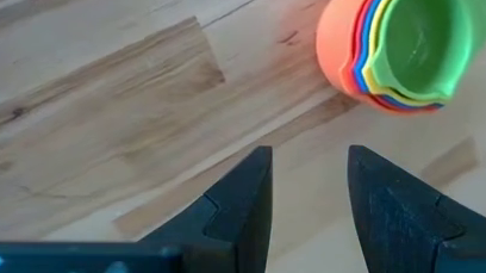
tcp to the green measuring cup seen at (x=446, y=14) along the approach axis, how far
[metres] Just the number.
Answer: 0.134
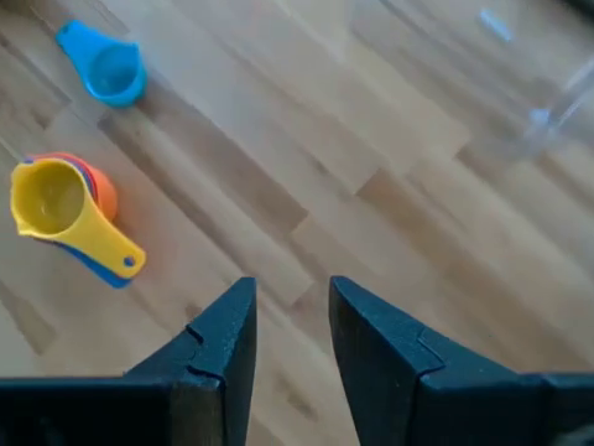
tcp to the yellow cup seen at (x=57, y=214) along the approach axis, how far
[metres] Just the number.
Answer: 0.272
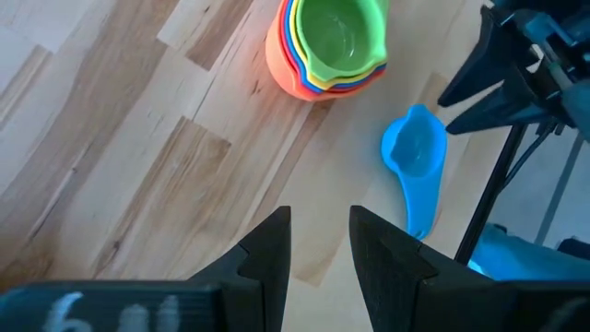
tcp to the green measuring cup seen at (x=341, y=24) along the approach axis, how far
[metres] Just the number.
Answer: 0.152
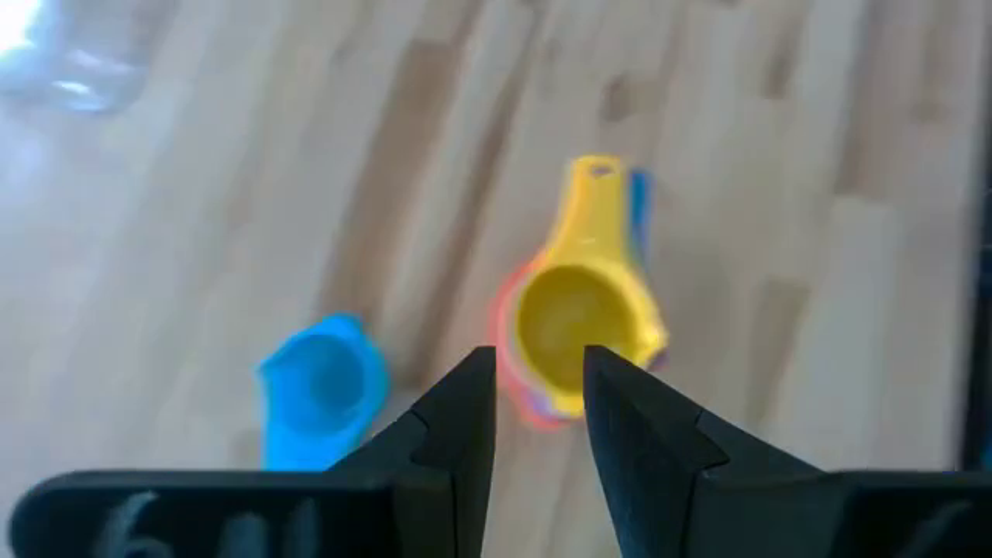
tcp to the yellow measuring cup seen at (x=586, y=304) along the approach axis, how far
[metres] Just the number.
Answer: 0.149
